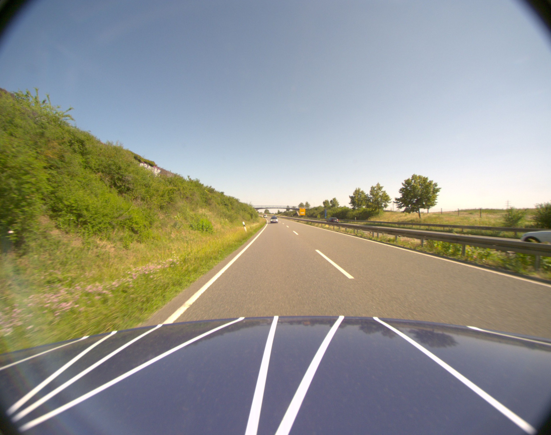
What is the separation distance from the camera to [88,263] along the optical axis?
248 inches

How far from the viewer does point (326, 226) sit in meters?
26.0

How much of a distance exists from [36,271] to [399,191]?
37227 millimetres

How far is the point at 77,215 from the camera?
7202 millimetres

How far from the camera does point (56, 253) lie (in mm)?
5987

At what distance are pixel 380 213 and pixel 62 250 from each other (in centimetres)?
4964

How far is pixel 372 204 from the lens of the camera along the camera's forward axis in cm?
4431

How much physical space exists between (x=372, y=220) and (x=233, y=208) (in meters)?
32.1

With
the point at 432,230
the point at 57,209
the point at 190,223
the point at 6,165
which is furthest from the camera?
the point at 432,230

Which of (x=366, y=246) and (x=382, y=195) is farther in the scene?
(x=382, y=195)

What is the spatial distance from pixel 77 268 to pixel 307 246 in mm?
9198

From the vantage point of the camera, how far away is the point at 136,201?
12708 millimetres

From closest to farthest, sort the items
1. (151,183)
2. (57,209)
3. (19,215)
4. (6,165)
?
(6,165) < (19,215) < (57,209) < (151,183)

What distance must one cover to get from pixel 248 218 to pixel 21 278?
145 ft

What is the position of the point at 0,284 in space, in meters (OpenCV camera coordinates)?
(-6.08, 1.43, 4.26)

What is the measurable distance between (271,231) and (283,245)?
1074 cm

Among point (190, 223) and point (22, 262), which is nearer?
point (22, 262)

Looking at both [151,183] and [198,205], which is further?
[198,205]

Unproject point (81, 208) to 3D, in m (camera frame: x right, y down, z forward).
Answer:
(-7.24, -0.43, 7.17)

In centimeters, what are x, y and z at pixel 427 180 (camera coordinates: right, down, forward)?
(2311, -593, 2956)

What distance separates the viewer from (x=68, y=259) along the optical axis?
6.03 meters

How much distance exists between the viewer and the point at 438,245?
814 centimetres

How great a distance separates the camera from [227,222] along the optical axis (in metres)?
26.2
